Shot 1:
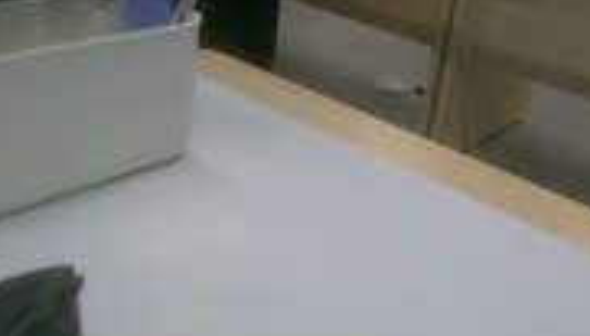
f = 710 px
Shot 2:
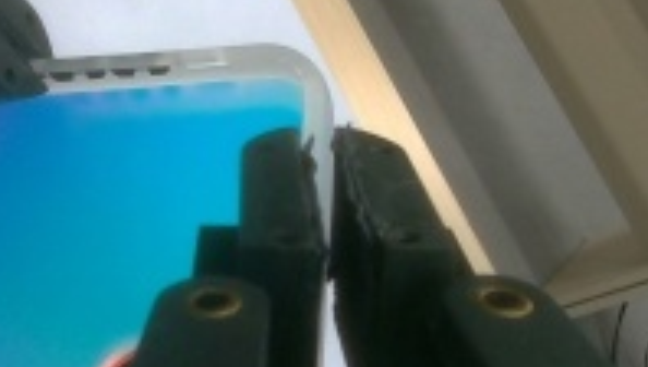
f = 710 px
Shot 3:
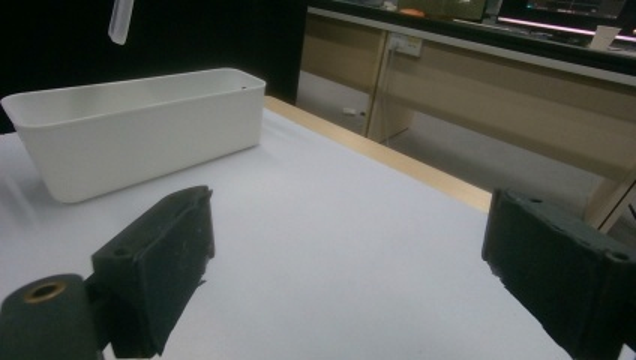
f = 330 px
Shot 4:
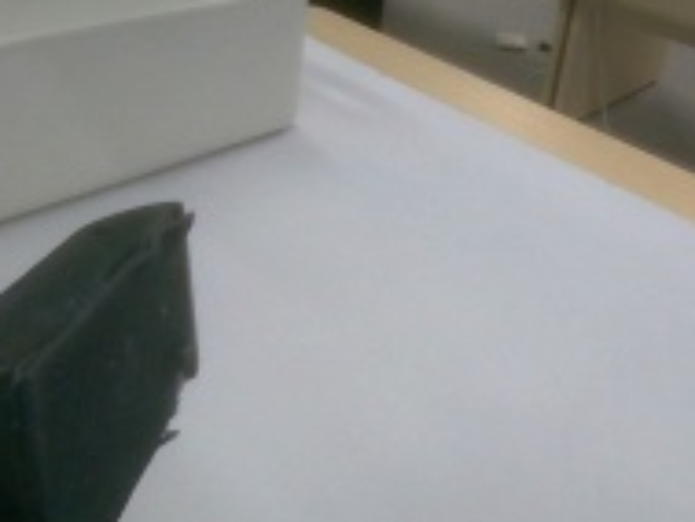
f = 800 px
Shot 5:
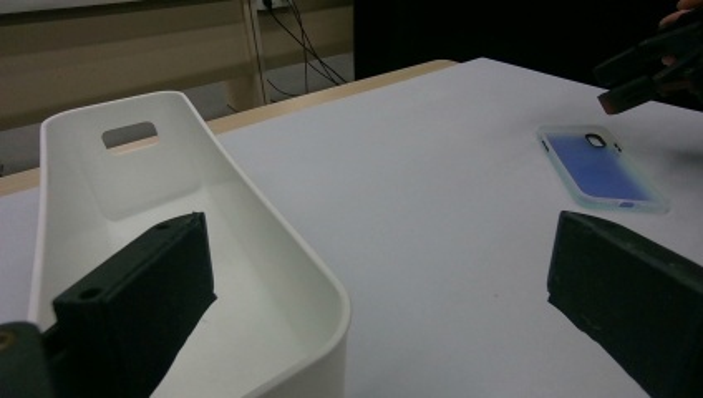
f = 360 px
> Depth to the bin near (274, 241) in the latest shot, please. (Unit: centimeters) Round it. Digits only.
18
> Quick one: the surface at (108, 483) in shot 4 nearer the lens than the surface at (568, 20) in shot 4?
yes
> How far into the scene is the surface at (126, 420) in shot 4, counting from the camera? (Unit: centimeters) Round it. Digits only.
8
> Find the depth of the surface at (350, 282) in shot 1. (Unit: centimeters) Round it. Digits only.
38
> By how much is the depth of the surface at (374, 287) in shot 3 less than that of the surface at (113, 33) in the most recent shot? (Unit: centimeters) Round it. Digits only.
109
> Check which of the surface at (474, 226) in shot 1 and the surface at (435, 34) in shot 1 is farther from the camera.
surface at (435, 34) in shot 1
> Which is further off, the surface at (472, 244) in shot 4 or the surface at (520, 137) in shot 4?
surface at (520, 137) in shot 4
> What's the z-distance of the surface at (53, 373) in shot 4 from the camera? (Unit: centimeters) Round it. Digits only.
7
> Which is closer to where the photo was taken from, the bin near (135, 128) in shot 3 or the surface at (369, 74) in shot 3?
bin near (135, 128) in shot 3
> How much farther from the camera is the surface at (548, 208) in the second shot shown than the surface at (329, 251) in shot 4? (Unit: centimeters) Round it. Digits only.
183
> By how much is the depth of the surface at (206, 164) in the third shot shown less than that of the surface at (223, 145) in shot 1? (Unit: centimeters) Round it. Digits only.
8
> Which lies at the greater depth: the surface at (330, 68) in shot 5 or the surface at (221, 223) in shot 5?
surface at (330, 68) in shot 5
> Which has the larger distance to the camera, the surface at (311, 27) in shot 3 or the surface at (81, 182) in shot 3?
surface at (311, 27) in shot 3
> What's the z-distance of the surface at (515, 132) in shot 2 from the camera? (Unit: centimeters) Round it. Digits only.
230
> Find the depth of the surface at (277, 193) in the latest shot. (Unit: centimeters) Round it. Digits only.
34
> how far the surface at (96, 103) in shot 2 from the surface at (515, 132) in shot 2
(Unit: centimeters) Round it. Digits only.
228
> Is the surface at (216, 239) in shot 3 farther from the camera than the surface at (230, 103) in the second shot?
yes
